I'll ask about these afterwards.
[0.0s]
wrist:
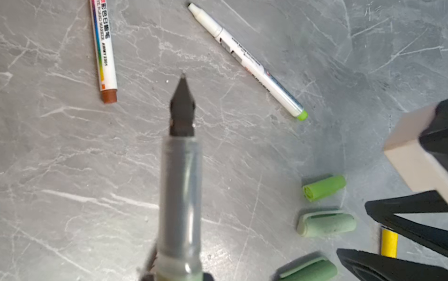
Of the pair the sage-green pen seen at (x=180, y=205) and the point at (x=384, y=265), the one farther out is the point at (x=384, y=265).
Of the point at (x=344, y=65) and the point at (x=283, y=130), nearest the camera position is the point at (x=283, y=130).
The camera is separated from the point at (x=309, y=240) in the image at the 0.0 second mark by 28.9 cm.
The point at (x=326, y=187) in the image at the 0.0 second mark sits 28.8 cm from the camera.
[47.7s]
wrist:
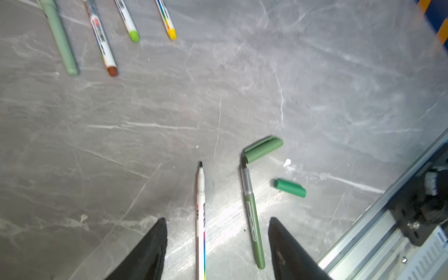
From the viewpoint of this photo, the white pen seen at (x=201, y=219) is 17.7 cm away.
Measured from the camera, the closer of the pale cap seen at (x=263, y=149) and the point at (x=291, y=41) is the pale cap seen at (x=263, y=149).
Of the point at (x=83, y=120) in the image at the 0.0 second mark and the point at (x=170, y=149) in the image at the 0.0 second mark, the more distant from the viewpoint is the point at (x=83, y=120) in the image at the 0.0 second mark.
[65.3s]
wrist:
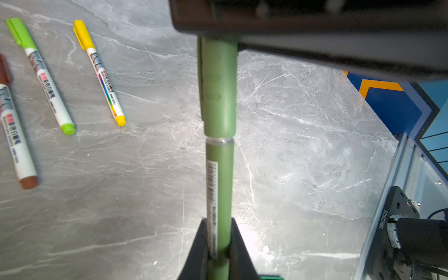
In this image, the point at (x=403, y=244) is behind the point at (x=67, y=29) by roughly 5.6 cm.
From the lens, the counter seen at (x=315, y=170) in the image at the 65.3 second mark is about 26.7 cm away.
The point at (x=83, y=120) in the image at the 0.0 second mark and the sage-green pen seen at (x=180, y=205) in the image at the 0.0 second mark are 14.0 cm apart.
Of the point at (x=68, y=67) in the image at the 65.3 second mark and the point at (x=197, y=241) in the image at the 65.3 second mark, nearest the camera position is the point at (x=197, y=241) in the image at the 65.3 second mark.
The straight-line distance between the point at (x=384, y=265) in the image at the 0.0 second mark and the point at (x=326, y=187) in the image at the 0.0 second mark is 7.9 cm.
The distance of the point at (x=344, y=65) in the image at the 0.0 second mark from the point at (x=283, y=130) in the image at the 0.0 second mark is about 9.8 cm.
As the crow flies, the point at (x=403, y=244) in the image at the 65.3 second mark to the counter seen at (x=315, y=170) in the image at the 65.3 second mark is 17.4 cm.
